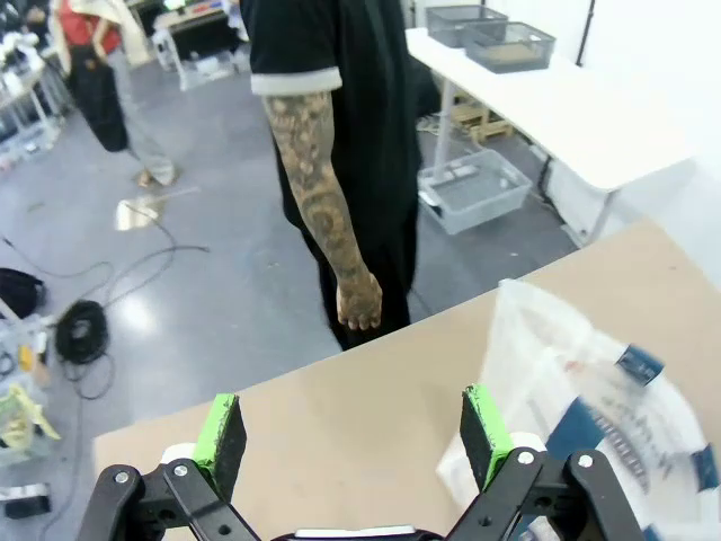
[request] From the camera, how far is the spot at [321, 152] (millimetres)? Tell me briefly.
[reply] The z-distance from the camera to the spot at [321, 152] is 524 mm.
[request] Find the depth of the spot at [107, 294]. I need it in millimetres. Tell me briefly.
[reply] Measured from the camera, the spot at [107, 294] is 1978 mm away.
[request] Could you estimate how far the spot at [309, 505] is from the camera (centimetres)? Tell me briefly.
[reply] The camera is separated from the spot at [309, 505] by 47.9 cm.
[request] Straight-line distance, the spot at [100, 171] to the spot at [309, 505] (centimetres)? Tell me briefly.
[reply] The Euclidean distance from the spot at [100, 171] to the spot at [309, 505] measures 336.1 cm.
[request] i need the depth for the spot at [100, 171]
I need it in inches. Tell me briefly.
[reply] The spot at [100, 171] has a depth from the camera of 112.1 in.
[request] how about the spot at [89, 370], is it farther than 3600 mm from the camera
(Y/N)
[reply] N
